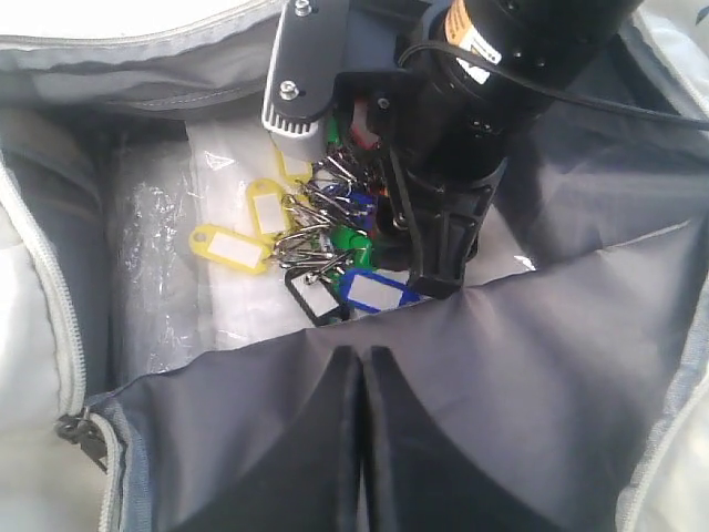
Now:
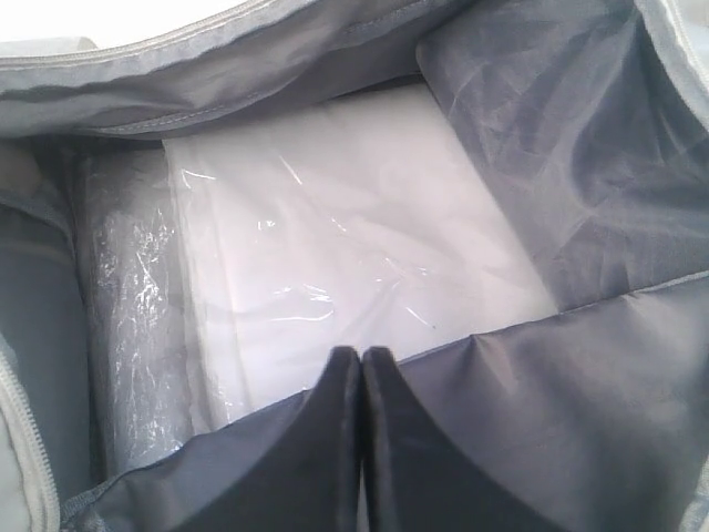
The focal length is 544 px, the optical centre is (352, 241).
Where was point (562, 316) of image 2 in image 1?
[540, 270]
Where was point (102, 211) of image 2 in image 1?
[129, 186]
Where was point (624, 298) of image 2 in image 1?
[597, 253]
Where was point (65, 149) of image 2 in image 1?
[101, 128]
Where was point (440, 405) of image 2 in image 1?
[429, 347]
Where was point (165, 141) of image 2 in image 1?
[188, 123]
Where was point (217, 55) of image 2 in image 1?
[238, 41]
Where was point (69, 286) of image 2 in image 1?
[97, 243]
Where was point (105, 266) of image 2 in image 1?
[129, 233]
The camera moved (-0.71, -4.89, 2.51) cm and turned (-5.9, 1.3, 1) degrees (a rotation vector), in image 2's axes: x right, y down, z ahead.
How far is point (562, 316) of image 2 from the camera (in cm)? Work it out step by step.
Match in image 1: (540, 270)
Lens distortion: small
Corrected for the turn = (540, 270) rotated by (5.9, -1.3, -1) degrees = (526, 211)
Disparity in y = 211 - 316 = -105 px
Pixels from centre = 211 - 241 = -30 px
Depth = (focal length × move down - pixels from centre × move ahead) / disparity = (544 × (-4.89) - (-30) × 2.51) / (-105) = (-2660.16 - (-75.3)) / (-105) = -2584.86 / (-105) = 24.6 cm
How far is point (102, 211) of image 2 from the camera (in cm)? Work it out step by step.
Match in image 1: (129, 186)
Lens distortion: small
Corrected for the turn = (129, 186) rotated by (5.9, -1.3, -1) degrees = (109, 132)
Disparity in y = 132 - 211 = -79 px
Pixels from centre = 132 - 241 = -109 px
Depth = (focal length × move down - pixels from centre × move ahead) / disparity = (544 × (-4.89) - (-109) × 2.51) / (-79) = (-2660.16 - (-273.59)) / (-79) = -2386.57 / (-79) = 30.2 cm
